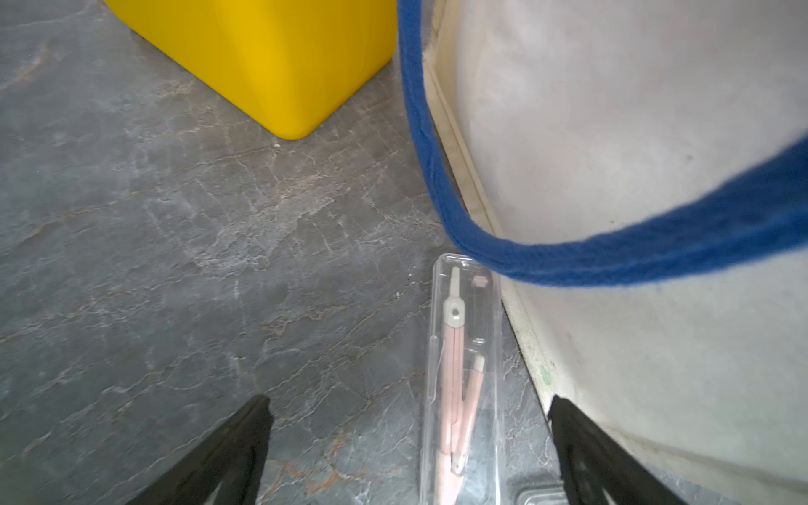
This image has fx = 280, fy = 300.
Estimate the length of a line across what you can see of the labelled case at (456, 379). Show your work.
True size: about 4.8 cm
Edges: (426, 379), (501, 381)
Size in the image = sqrt((501 - 426)^2 + (381 - 379)^2) = 75 px
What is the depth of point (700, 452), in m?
0.102
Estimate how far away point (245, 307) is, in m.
0.177
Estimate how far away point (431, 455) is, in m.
0.162
